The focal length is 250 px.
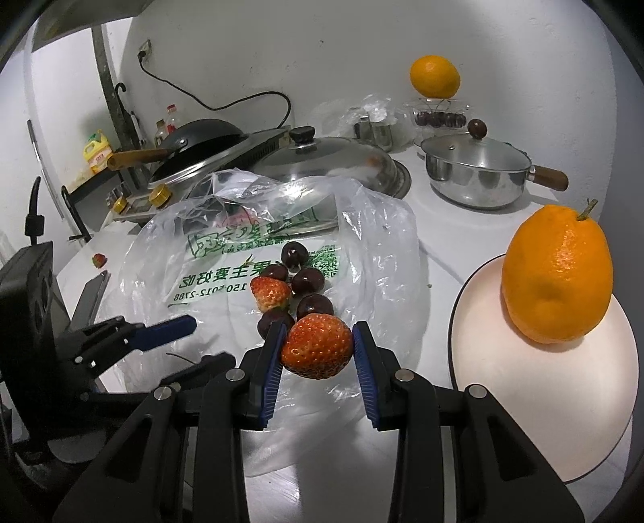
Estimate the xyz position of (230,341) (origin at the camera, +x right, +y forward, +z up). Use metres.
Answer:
(-0.076, 0.199, -0.068)

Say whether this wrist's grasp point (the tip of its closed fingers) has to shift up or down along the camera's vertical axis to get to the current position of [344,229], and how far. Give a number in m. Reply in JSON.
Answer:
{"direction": "up", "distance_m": 0.068}

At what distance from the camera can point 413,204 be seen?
309mm

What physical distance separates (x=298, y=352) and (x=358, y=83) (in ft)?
2.033

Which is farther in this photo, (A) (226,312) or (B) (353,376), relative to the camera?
(A) (226,312)

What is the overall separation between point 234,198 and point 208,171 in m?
0.150

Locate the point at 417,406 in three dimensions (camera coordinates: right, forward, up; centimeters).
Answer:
(2.9, 6.0, -4.2)

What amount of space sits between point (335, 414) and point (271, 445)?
47 mm

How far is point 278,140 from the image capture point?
55.3cm

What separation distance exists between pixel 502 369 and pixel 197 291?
30.1 cm

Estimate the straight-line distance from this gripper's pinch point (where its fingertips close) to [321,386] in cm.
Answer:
5.3

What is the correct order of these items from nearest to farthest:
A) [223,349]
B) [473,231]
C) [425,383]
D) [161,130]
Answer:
[425,383] → [223,349] → [473,231] → [161,130]

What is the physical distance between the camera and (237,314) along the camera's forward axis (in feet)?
0.731

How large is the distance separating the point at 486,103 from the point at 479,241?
428 millimetres

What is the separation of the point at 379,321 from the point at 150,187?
0.531 metres

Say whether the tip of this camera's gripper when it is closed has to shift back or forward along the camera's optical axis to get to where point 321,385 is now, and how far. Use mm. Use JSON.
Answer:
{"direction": "forward", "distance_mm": 25}

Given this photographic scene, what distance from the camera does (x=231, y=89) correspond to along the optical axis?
1.953 ft

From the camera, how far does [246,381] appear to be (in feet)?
0.244

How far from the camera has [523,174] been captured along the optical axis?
214 mm

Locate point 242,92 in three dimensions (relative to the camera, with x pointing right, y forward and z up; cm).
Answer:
(-22.7, 59.3, 51.6)

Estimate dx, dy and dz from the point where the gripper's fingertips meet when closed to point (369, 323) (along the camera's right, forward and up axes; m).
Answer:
(0.030, 0.015, 0.001)

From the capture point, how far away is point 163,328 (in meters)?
0.160

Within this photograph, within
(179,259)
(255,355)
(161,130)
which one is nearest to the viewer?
(255,355)

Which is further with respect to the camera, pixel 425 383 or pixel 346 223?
pixel 346 223

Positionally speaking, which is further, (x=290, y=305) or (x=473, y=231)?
(x=473, y=231)

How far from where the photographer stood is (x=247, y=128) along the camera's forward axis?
2.215ft

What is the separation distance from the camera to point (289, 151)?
1.240 feet
